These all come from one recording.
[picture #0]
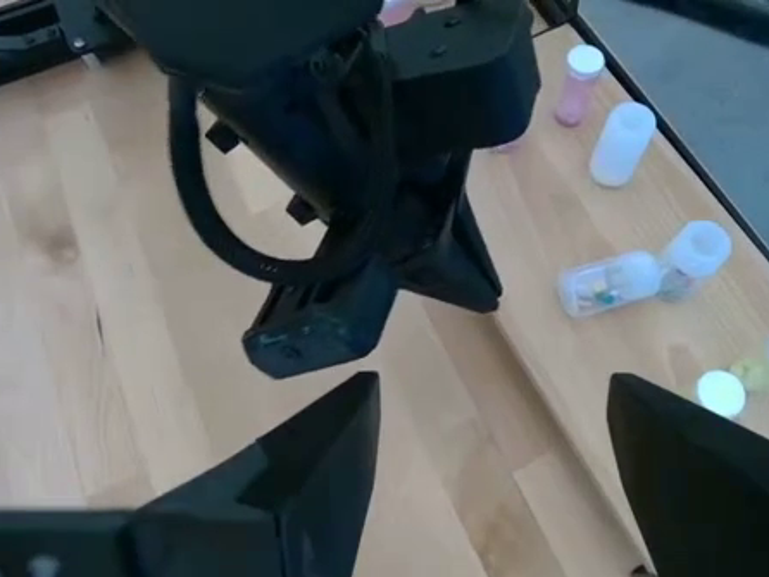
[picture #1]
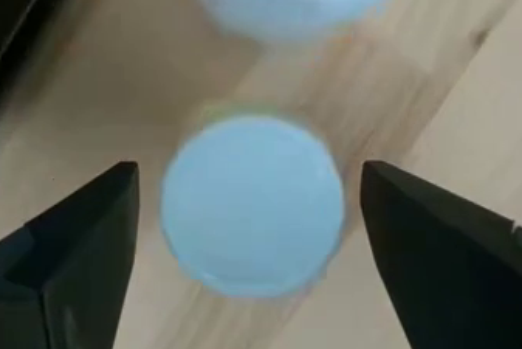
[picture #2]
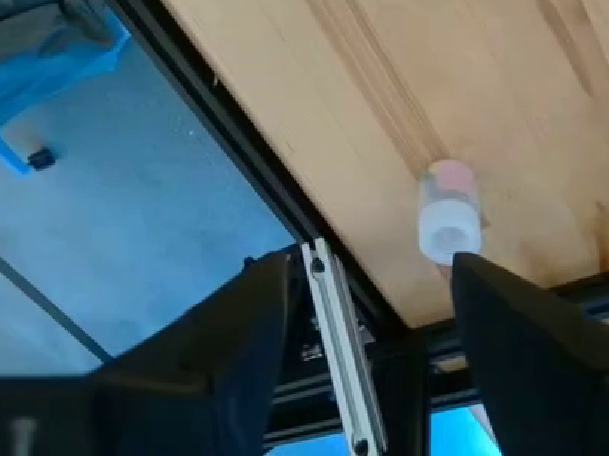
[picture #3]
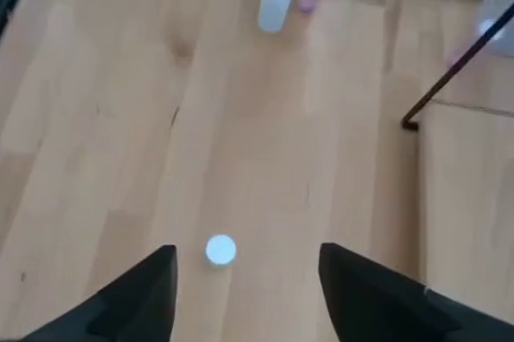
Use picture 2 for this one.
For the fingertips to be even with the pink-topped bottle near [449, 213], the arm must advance 0.131 meters.
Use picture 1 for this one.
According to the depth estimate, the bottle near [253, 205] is 0.074 meters from the camera.
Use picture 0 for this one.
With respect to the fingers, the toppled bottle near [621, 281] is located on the right.
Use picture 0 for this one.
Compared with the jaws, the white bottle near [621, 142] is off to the right.
